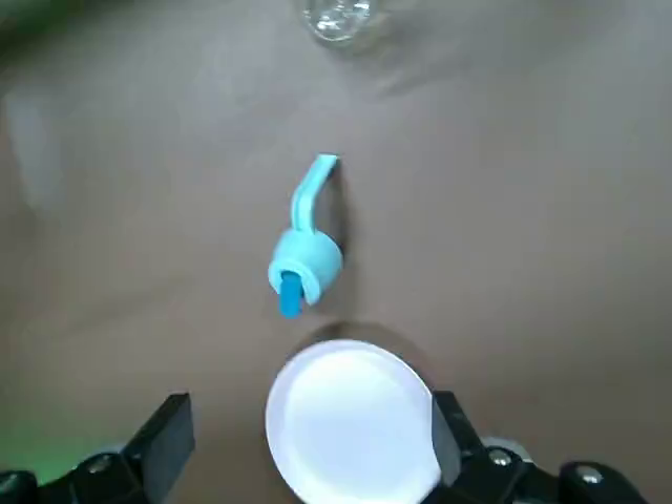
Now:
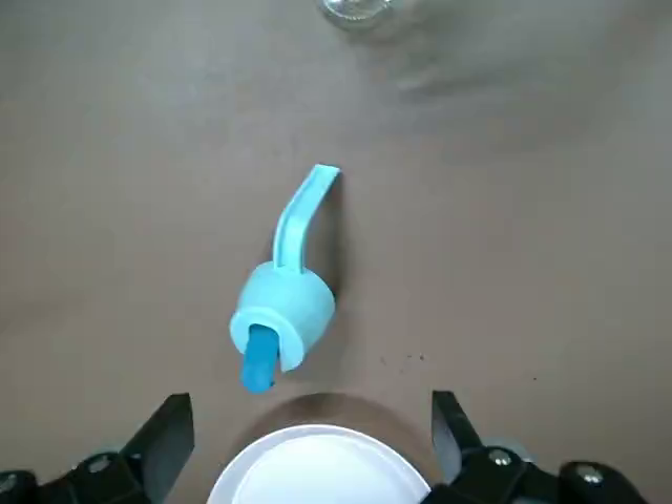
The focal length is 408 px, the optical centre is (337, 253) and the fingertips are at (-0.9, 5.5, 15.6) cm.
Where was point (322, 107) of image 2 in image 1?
[322, 112]
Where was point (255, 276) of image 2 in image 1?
[282, 238]
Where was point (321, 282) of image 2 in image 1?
[329, 240]
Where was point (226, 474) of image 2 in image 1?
[277, 387]
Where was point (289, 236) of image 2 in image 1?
[302, 207]
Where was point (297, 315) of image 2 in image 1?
[313, 263]
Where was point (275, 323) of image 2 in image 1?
[298, 269]
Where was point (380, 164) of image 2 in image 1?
[368, 149]
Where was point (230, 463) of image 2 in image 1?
[279, 377]
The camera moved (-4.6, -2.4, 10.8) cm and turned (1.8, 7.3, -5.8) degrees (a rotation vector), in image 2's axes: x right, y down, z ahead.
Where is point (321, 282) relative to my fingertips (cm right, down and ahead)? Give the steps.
Same point in image 1: (329, 240)
Lens distortion: small
With the camera's turn undone = (329, 240) rotated by (-1.8, -7.3, 5.8) degrees = (277, 249)
Parallax in x = 277 - 321 = -44 px
Pixels from centre = 277 - 337 = -60 px
Depth = (focal length * move right - pixels from centre * move ahead) / parallax = (408 * (-4.6) - (-60) * 10.8) / (-44) = (-1876.8 - (-648)) / (-44) = -1228.8 / (-44) = 27.9 cm
Right of the camera = (x - centre x) * depth / focal length = (321 - 337) * 27.9 / 408 = -1.1 cm
Down from the camera = (y - centre y) * depth / focal length = (282 - 253) * 27.9 / 408 = 2.0 cm
Offset = (right, down, depth) - fingertips = (-1.1, 2.0, 27.9) - (-0.9, 5.5, 15.6) = (-0.2, -3.5, 12.3) cm
Would the fingertips close on that exact spot? no
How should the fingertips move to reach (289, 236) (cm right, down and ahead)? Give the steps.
Same point in image 1: (302, 207)
Lens distortion: small
With the camera's turn undone = (302, 207) rotated by (-1.8, -7.3, 5.8) degrees = (253, 213)
Parallax in x = 253 - 289 = -36 px
Pixels from centre = 253 - 337 = -84 px
Depth = (focal length * move right - pixels from centre * move ahead) / parallax = (408 * (-4.6) - (-84) * 10.8) / (-36) = (-1876.8 - (-907.2)) / (-36) = -969.6 / (-36) = 26.9 cm
Right of the camera = (x - centre x) * depth / focal length = (289 - 337) * 26.9 / 408 = -3.2 cm
Down from the camera = (y - centre y) * depth / focal length = (236 - 253) * 26.9 / 408 = -1.1 cm
Offset = (right, down, depth) - fingertips = (-3.2, -1.1, 26.9) - (-0.9, 5.5, 15.6) = (-2.3, -6.6, 11.3) cm
Would the fingertips close on that exact spot? no
